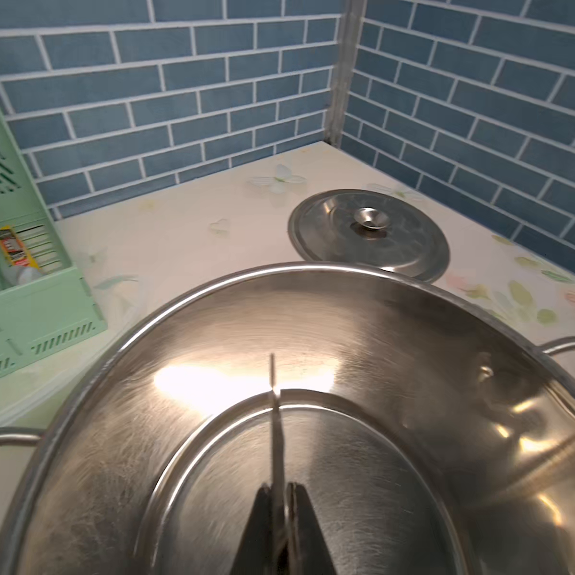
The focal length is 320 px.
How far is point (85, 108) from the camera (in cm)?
46.8
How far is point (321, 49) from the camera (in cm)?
65.8
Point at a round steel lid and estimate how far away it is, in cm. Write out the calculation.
Position in the image: (350, 226)
Opposite edges: (290, 217), (447, 245)
Size in pixels = sqrt((447 - 290)^2 + (245 - 217)^2) = 159 px
Physical size: about 25.9 cm
Distance = focal length * physical size / size in pixels = 320 * 25.9 / 159 = 52.1 cm
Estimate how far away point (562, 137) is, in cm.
48.9
